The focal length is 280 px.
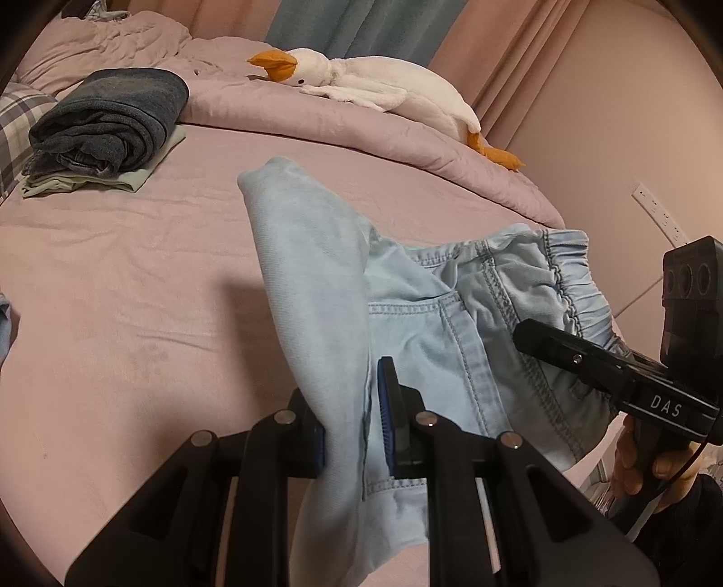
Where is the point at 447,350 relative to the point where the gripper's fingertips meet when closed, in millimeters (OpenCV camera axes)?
(48, -3, 16)

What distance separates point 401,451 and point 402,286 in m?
0.10

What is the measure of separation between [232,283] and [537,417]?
240 millimetres

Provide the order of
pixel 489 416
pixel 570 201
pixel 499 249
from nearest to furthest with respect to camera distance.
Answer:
pixel 489 416 → pixel 499 249 → pixel 570 201

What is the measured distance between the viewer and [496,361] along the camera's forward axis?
143mm

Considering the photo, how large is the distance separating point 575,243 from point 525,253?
34 millimetres

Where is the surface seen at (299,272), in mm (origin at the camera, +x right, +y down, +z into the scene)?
(-22, -8, 97)

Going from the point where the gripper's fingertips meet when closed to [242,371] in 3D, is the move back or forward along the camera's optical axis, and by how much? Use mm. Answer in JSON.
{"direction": "forward", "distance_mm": 41}

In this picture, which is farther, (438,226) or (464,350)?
(438,226)

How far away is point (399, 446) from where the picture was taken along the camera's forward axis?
0.07 m

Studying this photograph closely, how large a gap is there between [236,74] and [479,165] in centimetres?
67.2

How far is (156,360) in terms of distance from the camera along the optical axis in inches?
5.75

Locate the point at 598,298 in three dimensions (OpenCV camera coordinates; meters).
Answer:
(0.137, 0.003, 0.116)

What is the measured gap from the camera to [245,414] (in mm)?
154

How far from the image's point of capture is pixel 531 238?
0.467 ft

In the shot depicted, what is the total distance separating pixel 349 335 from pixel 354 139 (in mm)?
489

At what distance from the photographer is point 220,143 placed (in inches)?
13.88

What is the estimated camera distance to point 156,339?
155 mm

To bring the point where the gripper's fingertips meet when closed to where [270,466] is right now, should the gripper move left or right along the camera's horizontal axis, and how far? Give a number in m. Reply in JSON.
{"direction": "left", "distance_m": 0.022}

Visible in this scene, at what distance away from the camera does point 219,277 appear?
0.694 ft

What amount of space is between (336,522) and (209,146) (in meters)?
0.47

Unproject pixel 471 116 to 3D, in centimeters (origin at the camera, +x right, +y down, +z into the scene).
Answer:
(32.8, -53.1, 65.8)

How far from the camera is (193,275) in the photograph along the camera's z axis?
0.20 metres

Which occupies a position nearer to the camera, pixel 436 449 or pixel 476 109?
pixel 436 449

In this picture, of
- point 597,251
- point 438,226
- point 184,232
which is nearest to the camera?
point 184,232

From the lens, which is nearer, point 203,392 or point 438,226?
point 203,392

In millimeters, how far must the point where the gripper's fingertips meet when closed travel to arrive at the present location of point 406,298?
47
